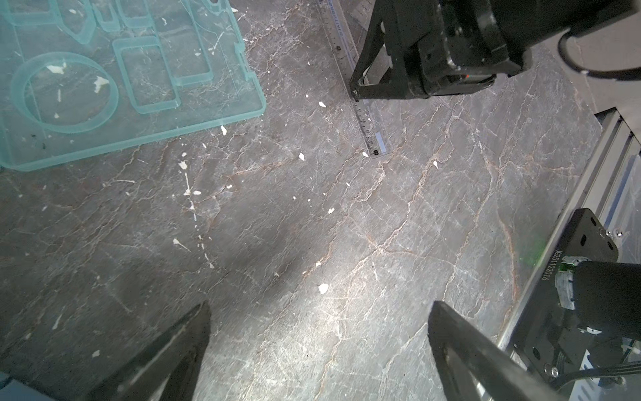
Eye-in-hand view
The ruler at 339,35 closer than 20 in to the fingertips?
yep
Quick one: gripper-relative move to the moulded tray at 121,74, all three components? A rough figure will do. Reply in plain English.
Go 5 in to the left, 3 in up and 4 in forward.
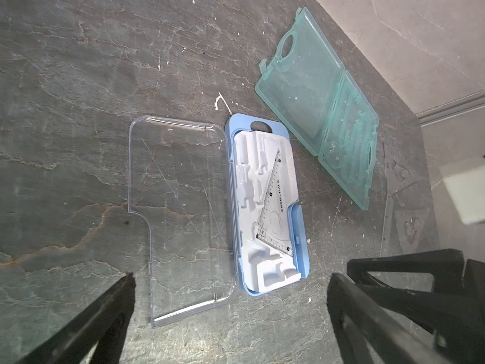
The ruler closer than 3 in to the fingertips?
nope
